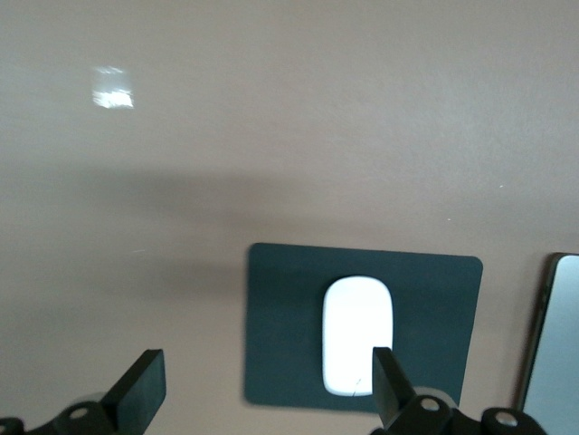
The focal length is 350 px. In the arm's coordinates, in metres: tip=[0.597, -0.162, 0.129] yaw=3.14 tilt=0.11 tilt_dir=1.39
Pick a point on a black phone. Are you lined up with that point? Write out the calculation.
Black phone: at (547, 396)
Where the gripper would land: (283, 260)
Gap right in the picture ≈ 0.239 m
Gap up in the picture ≈ -0.133 m
Picture right, in the arm's axes = (cos(yaw), sin(yaw)) = (cos(3.14), sin(3.14)) = (-1.000, 0.002)
Picture up, in the arm's axes = (-sin(yaw), cos(yaw)) = (-0.002, -1.000)
Move = gap right × picture right + gap up × picture up = 0.239 × (-1.000, 0.002) + (-0.133) × (-0.002, -1.000) = (-0.239, 0.133) m
Target = tip + move = (0.597, -0.162) + (-0.239, 0.133) = (0.358, -0.029) m
Length of the move = √((-0.239)² + 0.133²) = 0.274 m
Lined up (within 0.02 m)? 0.274 ≥ 0.02, so no
